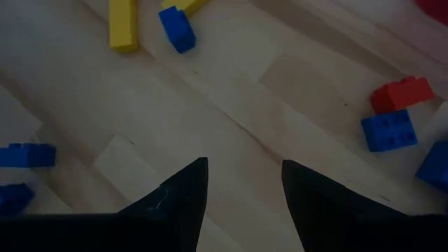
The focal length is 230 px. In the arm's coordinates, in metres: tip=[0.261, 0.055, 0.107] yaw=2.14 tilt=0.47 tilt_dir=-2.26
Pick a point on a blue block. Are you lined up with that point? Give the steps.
Blue block: pixel (176, 29)
Where the gripper would land: (255, 155)
Offset right in the image ≈ -0.073 m
Offset up in the image ≈ 0.119 m
Image right, in the arm's axes = (cos(yaw), sin(yaw)) = (cos(2.14), sin(2.14)) = (-0.539, 0.842)
Image up, in the arm's axes = (-sin(yaw), cos(yaw)) = (-0.842, -0.539)
Move = offset right * image right + offset up * image up = -0.073 * (-0.539, 0.842) + 0.119 * (-0.842, -0.539) = (-0.061, -0.126) m
Target = tip + move = (0.261, 0.055) + (-0.061, -0.126) = (0.200, -0.071) m
Length of the move = sqrt((-0.061)^2 + (-0.126)^2) = 0.140 m
Lined up (within 0.02 m)? 0.140 >= 0.02, so no
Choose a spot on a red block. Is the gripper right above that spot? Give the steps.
Red block: pixel (400, 92)
Where the gripper would land: (255, 155)
Offset right in the image ≈ 0.121 m
Offset up in the image ≈ 0.054 m
Image right, in the arm's axes = (cos(yaw), sin(yaw)) = (cos(2.14), sin(2.14)) = (-0.539, 0.842)
Image up, in the arm's axes = (-sin(yaw), cos(yaw)) = (-0.842, -0.539)
Move = offset right * image right + offset up * image up = 0.121 * (-0.539, 0.842) + 0.054 * (-0.842, -0.539) = (-0.111, 0.073) m
Target = tip + move = (0.261, 0.055) + (-0.111, 0.073) = (0.150, 0.128) m
Length of the move = sqrt((-0.111)^2 + 0.073^2) = 0.133 m
Lined up (within 0.02 m)? 0.133 >= 0.02, so no
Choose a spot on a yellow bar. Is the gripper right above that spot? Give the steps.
Yellow bar: pixel (124, 24)
Where the gripper would land: (255, 155)
Offset right in the image ≈ -0.139 m
Offset up in the image ≈ 0.137 m
Image right, in the arm's axes = (cos(yaw), sin(yaw)) = (cos(2.14), sin(2.14)) = (-0.539, 0.842)
Image up, in the arm's axes = (-sin(yaw), cos(yaw)) = (-0.842, -0.539)
Move = offset right * image right + offset up * image up = -0.139 * (-0.539, 0.842) + 0.137 * (-0.842, -0.539) = (-0.040, -0.191) m
Target = tip + move = (0.261, 0.055) + (-0.040, -0.191) = (0.221, -0.136) m
Length of the move = sqrt((-0.040)^2 + (-0.191)^2) = 0.195 m
Lined up (within 0.02 m)? 0.195 >= 0.02, so no
